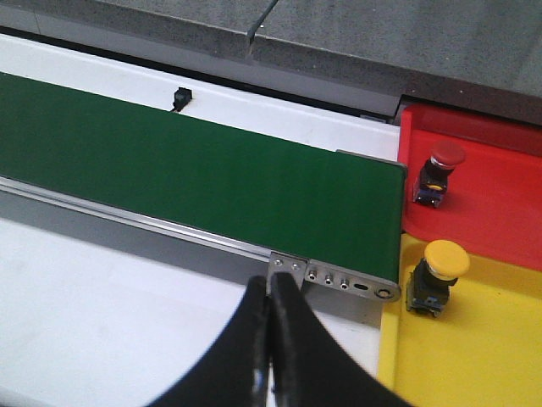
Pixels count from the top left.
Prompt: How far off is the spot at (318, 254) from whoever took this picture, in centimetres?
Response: 36.2

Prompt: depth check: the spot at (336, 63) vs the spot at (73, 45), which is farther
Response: spot at (73, 45)

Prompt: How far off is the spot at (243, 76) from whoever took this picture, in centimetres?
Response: 63.8

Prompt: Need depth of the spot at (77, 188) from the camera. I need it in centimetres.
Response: 39.4

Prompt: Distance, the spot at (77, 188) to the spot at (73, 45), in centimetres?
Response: 40.3

